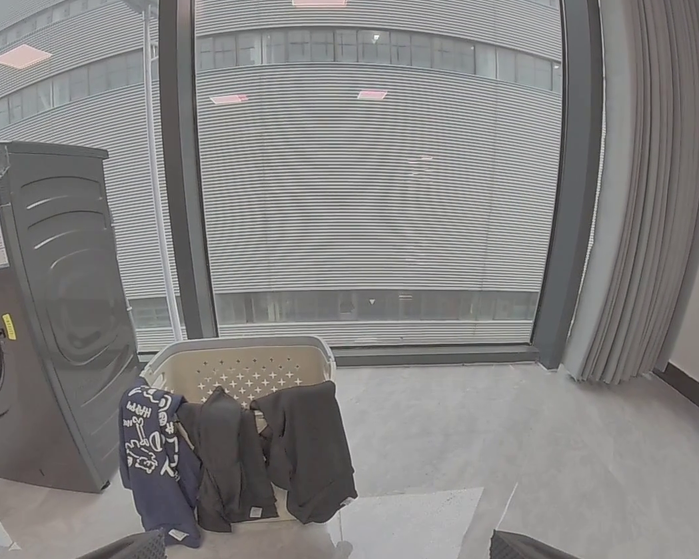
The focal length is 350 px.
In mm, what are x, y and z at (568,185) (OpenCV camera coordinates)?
(888, -417, 1323)

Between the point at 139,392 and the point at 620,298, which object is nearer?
the point at 139,392

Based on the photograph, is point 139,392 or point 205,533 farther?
point 205,533

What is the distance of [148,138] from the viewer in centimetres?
112.6

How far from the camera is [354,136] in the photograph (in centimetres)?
127.4

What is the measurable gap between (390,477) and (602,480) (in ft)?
2.021

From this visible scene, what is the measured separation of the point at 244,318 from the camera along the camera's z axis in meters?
1.383

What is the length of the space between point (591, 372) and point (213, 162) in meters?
1.697

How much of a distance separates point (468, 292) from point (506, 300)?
19.3cm

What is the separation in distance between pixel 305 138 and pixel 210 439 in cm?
108.9

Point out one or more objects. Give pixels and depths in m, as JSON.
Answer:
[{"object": "basket", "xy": [238, 362], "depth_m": 0.772}]

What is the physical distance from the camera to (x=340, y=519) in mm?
642

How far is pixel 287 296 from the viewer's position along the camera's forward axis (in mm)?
1383

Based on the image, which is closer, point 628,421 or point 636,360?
point 628,421

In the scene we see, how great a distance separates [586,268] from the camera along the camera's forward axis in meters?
1.286

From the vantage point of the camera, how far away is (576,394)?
1190mm

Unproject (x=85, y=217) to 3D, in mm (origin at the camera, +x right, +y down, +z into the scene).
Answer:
(-634, -183, 724)

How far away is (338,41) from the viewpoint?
3.894ft
